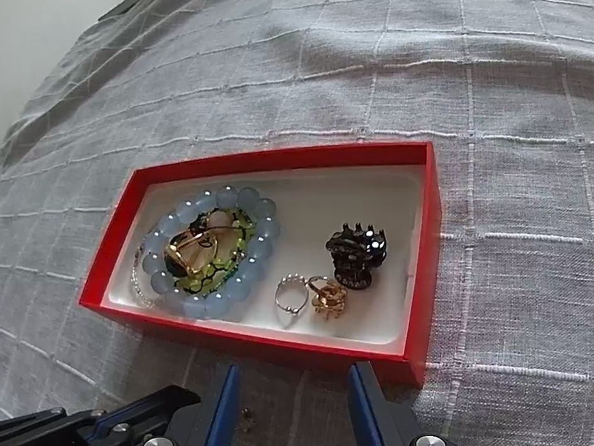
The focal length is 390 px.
- I'd like the distance from the camera to the red box. Roughly is fine.
- Around 7 in
- Where along the depth axis is the dark hair clip, counting from the camera? Roughly is fine.
- Around 6 in
